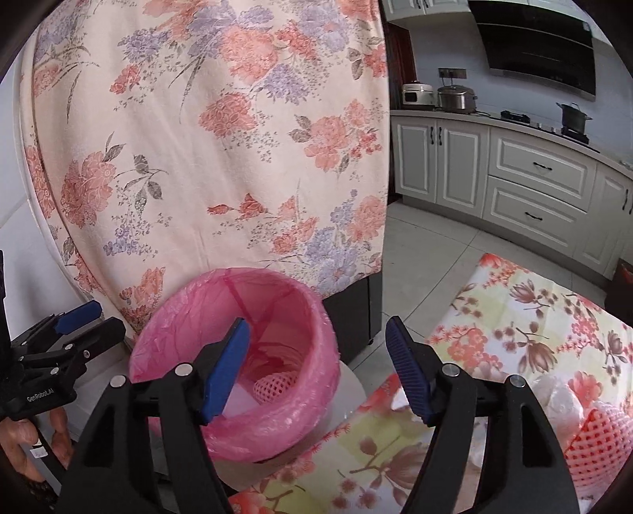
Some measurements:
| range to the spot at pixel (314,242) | 50.0 cm |
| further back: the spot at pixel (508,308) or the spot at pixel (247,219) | the spot at pixel (247,219) |
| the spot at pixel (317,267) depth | 52.7 cm |
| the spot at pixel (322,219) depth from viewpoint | 49.8 cm |
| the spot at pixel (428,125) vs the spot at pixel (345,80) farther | the spot at pixel (428,125) |
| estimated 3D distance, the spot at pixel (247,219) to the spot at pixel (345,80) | 34.1 cm |
